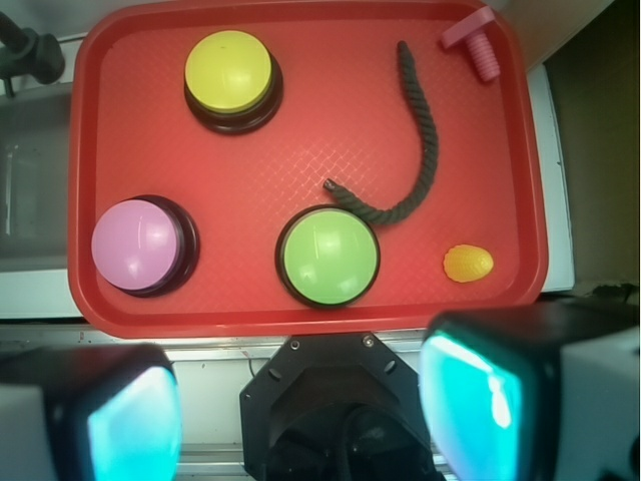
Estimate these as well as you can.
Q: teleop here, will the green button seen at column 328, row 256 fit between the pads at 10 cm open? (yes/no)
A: yes
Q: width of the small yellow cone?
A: Best guess: 3.9 cm.
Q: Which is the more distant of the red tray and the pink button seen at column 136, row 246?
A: I'd go with the red tray.
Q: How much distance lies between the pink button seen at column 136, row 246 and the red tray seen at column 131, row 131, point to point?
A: Somewhere around 11.5 cm.
